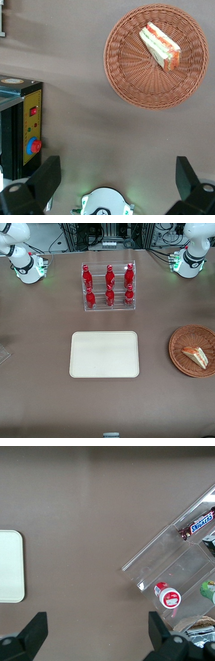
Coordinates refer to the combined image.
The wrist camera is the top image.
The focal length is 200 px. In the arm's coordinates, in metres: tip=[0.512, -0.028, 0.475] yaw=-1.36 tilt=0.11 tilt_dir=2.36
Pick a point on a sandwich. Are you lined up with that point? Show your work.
Sandwich: at (159, 46)
Going straight down, the gripper lands at: (142, 79)
Gap right in the image ≈ 0.046 m
Gap up in the image ≈ 0.099 m
Image right, in the arm's axes = (cos(yaw), sin(yaw)) = (cos(-1.36), sin(-1.36)) = (0.209, -0.978)
Image up, in the arm's axes = (-sin(yaw), cos(yaw)) = (0.978, 0.209)
Move = gap right × image right + gap up × image up = 0.046 × (0.209, -0.978) + 0.099 × (0.978, 0.209) = (0.106, -0.024) m
Goal = tip + move = (0.512, -0.028) + (0.106, -0.024) = (0.618, -0.052) m
Distance to move = √(0.106² + (-0.024)²) = 0.109 m
Lined up (within 0.02 m)? 0.109 ≥ 0.02, so no
